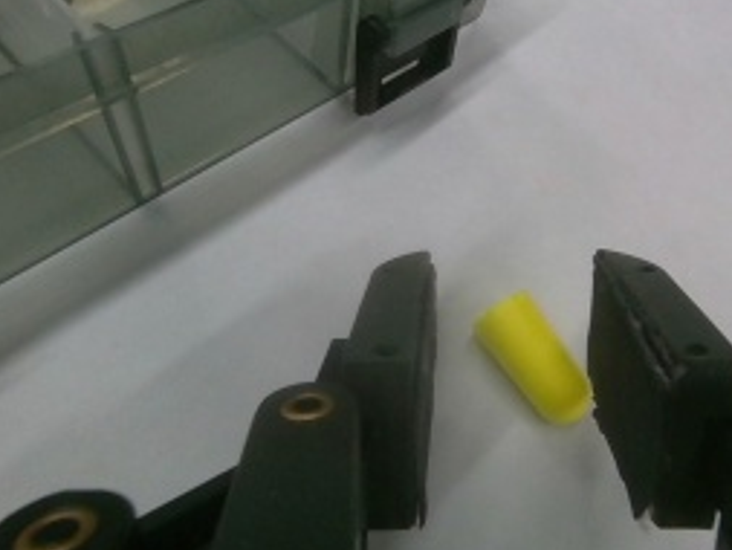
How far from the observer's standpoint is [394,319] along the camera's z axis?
77 mm

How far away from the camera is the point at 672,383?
6.5 cm

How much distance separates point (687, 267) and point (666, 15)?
0.286 feet

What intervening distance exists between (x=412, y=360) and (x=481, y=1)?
0.119 meters

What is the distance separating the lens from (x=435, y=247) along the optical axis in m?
0.129

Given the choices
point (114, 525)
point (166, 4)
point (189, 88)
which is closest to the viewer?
point (114, 525)

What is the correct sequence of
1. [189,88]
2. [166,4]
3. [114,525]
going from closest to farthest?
[114,525] < [189,88] < [166,4]

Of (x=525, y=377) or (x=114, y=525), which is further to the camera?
(x=525, y=377)

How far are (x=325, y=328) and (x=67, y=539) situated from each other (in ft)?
0.219

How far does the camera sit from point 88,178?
10.8 cm

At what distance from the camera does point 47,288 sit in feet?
0.384

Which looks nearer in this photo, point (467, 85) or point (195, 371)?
point (195, 371)

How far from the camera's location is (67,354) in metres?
0.112

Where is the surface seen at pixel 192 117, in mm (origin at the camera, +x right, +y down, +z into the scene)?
(-29, -27, 113)

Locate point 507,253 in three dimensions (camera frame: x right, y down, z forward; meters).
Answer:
(0.030, -0.005, 0.131)

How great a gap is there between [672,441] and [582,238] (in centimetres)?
7.4

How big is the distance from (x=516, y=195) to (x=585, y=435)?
0.054 metres

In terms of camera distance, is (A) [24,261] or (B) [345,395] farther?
(A) [24,261]

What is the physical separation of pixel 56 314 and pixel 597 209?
0.110 metres

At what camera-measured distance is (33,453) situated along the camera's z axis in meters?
0.105

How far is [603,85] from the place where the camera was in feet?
0.518

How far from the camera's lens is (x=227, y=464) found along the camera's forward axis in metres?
0.106

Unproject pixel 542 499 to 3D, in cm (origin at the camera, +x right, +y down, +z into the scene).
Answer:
(3.1, 4.0, 10.8)
